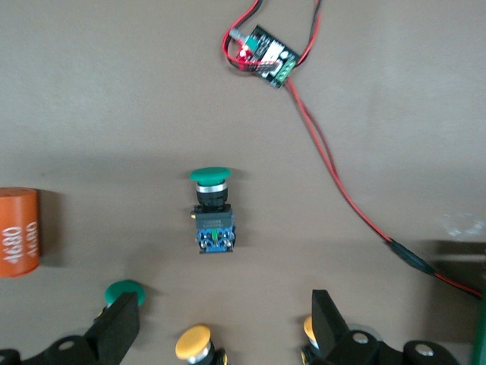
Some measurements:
What horizontal direction in the frame should the yellow button at (193, 341) be shifted so that it lines up with the gripper? right
Looking at this photo, which direction (right or left) should the gripper shift to line up with the green-capped button at (208, 176)? left
If the goal is alignment with the orange cylinder, is the correct sideways move for the gripper right or left? left
Which way does the orange cylinder have to go in the picture to reach the yellow button at (193, 341)? Up or down? down
